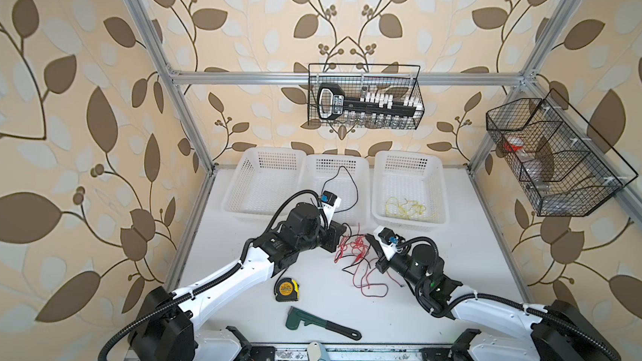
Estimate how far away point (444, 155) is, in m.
1.176
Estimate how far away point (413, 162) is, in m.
1.141
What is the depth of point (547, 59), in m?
0.858
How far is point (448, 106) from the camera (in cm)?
102.1
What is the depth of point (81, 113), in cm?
63.4
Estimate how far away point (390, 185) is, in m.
1.161
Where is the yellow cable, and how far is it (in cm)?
(410, 209), 105.8 cm
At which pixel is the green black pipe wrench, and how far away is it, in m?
(296, 315), 0.819 m
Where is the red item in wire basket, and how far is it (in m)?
(507, 145), 0.833 m
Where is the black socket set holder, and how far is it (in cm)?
(332, 102), 85.3 cm
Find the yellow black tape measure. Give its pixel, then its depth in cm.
(288, 289), 85.2 cm
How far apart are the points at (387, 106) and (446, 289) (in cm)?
53.0
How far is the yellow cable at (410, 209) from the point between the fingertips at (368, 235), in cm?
33.1
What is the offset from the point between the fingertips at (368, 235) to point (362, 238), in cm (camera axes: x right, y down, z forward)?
-1.3, 1.1, 1.4
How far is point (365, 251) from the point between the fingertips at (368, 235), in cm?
9.5
